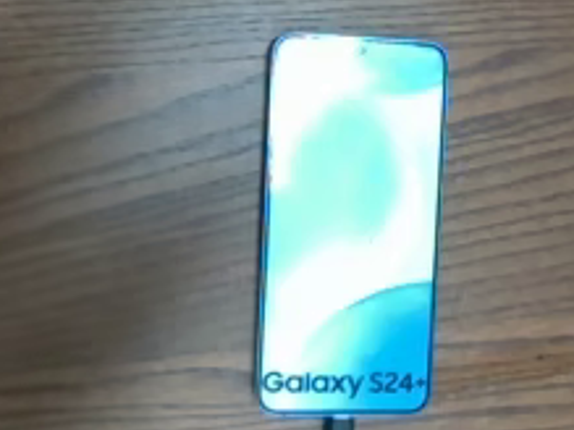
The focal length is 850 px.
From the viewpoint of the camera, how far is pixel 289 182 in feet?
1.152

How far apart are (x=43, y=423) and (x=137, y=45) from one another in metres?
0.158

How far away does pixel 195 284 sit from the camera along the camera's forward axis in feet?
1.168

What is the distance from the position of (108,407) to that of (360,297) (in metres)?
0.113

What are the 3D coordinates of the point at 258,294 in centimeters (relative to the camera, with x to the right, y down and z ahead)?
(-1.2, 3.3, 36.0)

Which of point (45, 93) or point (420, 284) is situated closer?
point (45, 93)

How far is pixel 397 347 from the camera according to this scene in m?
0.366

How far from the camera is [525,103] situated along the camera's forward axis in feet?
1.229

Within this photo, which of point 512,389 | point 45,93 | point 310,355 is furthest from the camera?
point 512,389

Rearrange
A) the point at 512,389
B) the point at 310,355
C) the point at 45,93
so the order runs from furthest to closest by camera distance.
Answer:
1. the point at 512,389
2. the point at 310,355
3. the point at 45,93

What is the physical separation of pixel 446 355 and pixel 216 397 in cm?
10.2

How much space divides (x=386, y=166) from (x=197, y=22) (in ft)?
0.323

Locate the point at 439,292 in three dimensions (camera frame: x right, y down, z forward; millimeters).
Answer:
(66, 33, 376)

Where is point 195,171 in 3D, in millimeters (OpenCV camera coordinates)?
(-38, -18, 351)

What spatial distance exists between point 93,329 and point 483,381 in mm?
171

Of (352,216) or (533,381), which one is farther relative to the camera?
(533,381)

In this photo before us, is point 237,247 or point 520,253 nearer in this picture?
point 237,247

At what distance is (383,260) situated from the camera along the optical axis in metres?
0.362

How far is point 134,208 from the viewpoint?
34.8 centimetres

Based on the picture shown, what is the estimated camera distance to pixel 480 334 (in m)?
0.382

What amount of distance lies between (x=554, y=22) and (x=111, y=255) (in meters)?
0.216

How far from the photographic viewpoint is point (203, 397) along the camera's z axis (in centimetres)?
36.1

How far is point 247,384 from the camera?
36.4cm
